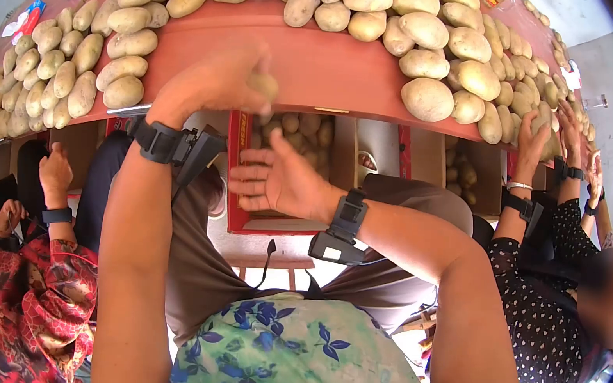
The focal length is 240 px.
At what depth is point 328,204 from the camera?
30.2 cm

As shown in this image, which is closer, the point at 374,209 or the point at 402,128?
the point at 374,209

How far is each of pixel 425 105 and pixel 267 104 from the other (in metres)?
0.221

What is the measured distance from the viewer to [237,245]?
71.3cm

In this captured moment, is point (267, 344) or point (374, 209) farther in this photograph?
point (374, 209)

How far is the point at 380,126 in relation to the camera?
754 millimetres

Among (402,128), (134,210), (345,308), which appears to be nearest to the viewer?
(134,210)

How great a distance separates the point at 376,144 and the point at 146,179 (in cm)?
69.8

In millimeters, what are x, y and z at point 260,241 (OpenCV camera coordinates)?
(-144, 157, 730)

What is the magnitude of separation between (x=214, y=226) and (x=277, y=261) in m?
0.223

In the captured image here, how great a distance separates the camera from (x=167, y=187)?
22.6 centimetres

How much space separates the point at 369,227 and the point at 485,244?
0.246 meters

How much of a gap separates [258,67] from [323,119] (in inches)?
16.06

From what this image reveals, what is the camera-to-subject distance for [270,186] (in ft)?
1.140

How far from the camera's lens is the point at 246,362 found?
0.619 feet

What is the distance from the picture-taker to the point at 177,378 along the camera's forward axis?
14.0 cm

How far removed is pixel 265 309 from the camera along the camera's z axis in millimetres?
263

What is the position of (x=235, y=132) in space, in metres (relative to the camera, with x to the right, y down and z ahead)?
(-0.150, -0.126, 0.486)

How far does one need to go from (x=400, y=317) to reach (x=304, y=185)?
0.917 ft

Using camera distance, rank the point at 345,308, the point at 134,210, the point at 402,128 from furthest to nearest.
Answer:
1. the point at 402,128
2. the point at 345,308
3. the point at 134,210

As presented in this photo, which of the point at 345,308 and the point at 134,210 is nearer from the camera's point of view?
the point at 134,210

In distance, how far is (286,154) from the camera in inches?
12.06

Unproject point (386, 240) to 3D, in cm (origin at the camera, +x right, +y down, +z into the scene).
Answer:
(9.9, 5.9, 28.1)
